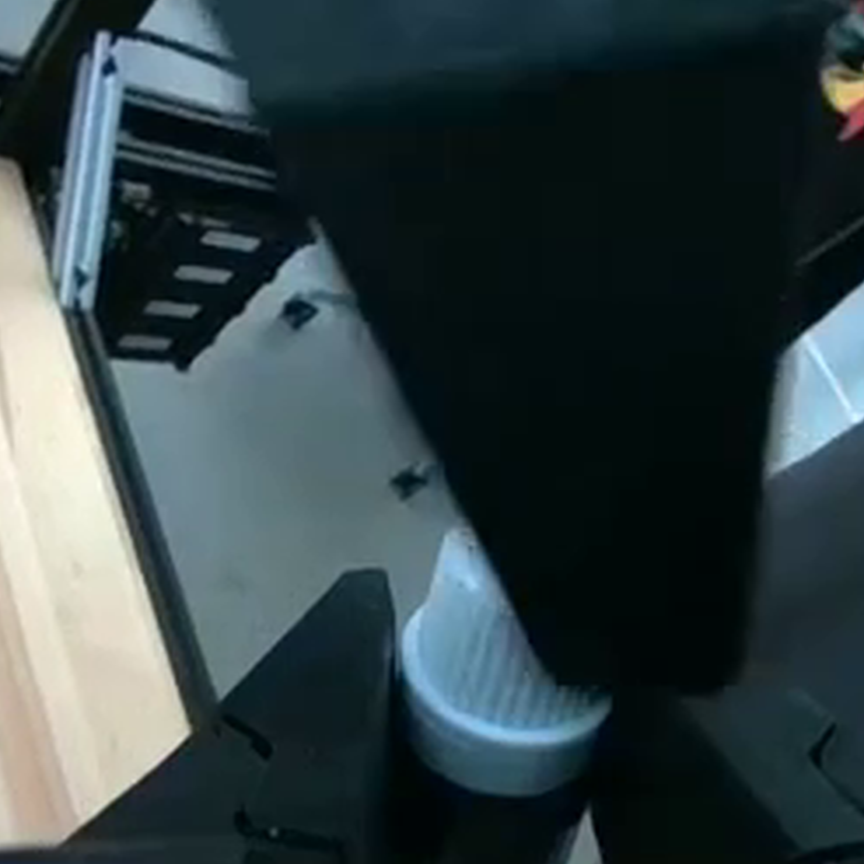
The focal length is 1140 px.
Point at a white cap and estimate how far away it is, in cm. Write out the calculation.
Position in the image: (508, 722)
Endpoints: (417, 611), (558, 784)
Size in pixels = √((558 − 417)² + (784 − 611)²) = 223 px
Real size ≈ 1.7 cm
Distance from the camera = focal length × real size ÷ size in pixels = 1140 × 1.7 ÷ 223 = 8.7 cm
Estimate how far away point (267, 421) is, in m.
1.98
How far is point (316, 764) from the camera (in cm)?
6.8
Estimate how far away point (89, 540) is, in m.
0.56
